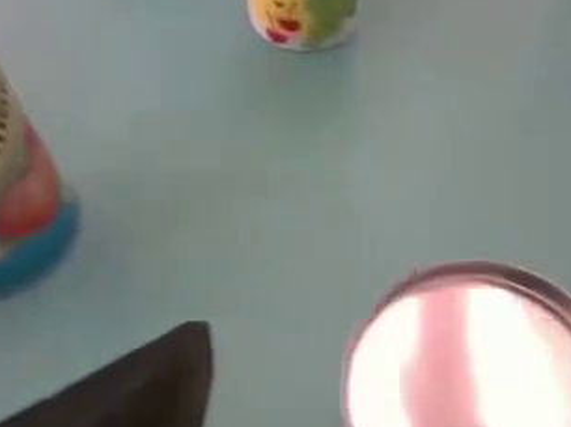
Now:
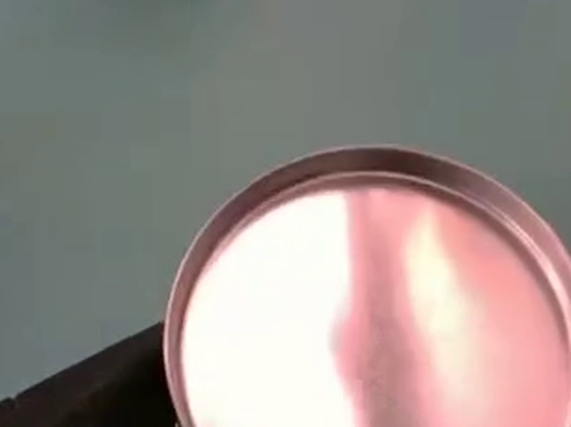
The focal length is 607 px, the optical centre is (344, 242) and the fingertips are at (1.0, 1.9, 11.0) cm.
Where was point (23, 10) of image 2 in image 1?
[213, 90]
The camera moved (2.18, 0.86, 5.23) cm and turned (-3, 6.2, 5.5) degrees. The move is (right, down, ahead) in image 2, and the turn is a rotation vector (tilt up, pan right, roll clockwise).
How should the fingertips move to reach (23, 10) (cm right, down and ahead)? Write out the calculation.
In image 1: (213, 90)
Lens distortion: small
Corrected for the turn = (213, 90) rotated by (3, -6.2, -5.5) degrees = (124, 68)
Parallax in x = 124 - 23 = 101 px
Pixels from centre = 124 - 344 = -220 px
Depth = (focal length · move right - pixels from centre · move ahead) / parallax = (607 · 2.18 - (-220) · 5.23) / 101 = (1323.26 - (-1150.6)) / 101 = 2473.86 / 101 = 24.5 cm
Right of the camera ≈ -13.1 cm
Down from the camera ≈ -9.5 cm
From the fingertips = (right, down, depth) - fingertips = (-13.1, -9.5, 24.5) - (1.0, 1.9, 11.0) = (-14.1, -11.4, 13.5) cm
Between the fingers? no
